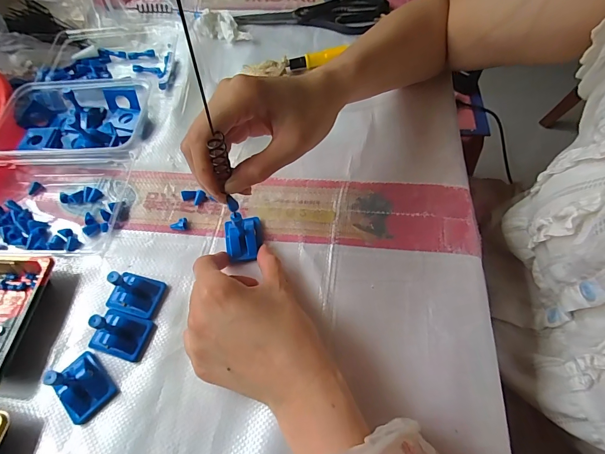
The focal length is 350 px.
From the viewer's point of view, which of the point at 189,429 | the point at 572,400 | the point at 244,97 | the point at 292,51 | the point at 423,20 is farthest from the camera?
the point at 292,51

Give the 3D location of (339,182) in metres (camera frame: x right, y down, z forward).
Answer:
(0.037, -0.045, 0.363)

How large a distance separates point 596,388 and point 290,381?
9.07 inches

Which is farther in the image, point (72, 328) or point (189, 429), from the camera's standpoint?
point (72, 328)

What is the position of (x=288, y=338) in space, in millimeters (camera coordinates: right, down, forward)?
(-9, 73, 230)

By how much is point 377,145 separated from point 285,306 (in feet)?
0.742

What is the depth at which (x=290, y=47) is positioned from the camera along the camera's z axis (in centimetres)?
50.5

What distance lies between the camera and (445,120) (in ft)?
1.354

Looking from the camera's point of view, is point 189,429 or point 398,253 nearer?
point 189,429

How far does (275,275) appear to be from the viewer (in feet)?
0.935

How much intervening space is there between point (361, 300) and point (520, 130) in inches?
58.96

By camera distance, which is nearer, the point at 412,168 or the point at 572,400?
the point at 572,400

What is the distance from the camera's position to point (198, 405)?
26.2cm

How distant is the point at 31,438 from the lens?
0.255 m

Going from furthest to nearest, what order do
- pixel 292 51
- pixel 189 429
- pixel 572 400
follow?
1. pixel 292 51
2. pixel 572 400
3. pixel 189 429

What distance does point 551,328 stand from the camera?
0.356 m

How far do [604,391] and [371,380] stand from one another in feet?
0.539

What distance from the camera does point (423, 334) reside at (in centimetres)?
28.1

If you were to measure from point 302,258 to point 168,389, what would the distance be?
0.151m

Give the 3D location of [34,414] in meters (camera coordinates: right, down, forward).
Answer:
(-0.207, 0.144, 0.264)

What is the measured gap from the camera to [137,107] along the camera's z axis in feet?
1.405

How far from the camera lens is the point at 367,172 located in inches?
14.53

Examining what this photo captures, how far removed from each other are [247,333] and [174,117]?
1.009ft
